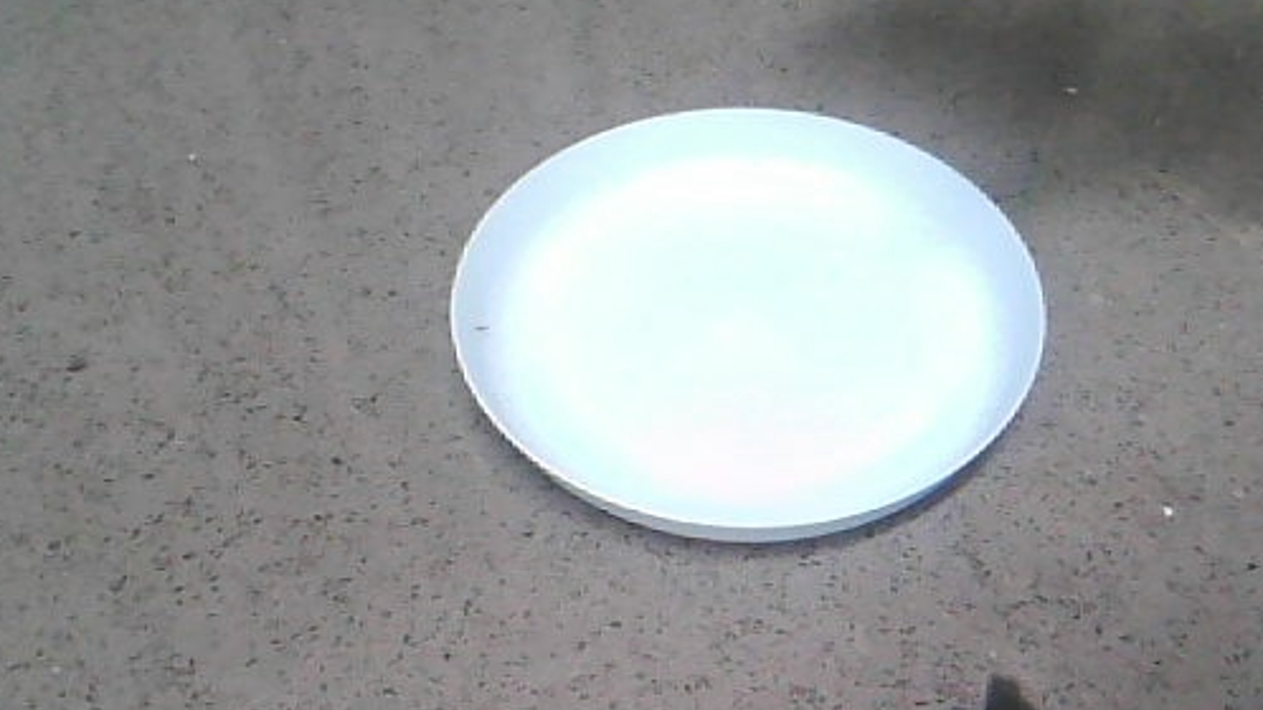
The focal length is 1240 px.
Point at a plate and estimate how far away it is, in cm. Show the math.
Position in the image: (746, 323)
Endpoints: (452, 325), (1043, 325)
Size in pixels = 1043 - 452 = 591 px
Actual size ≈ 18.2 cm
Depth = focal length × actual size / size in pixels = 1240 × 18.2 / 591 = 38.2 cm
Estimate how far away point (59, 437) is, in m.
0.376
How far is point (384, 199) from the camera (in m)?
0.444
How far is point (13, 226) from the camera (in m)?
0.432
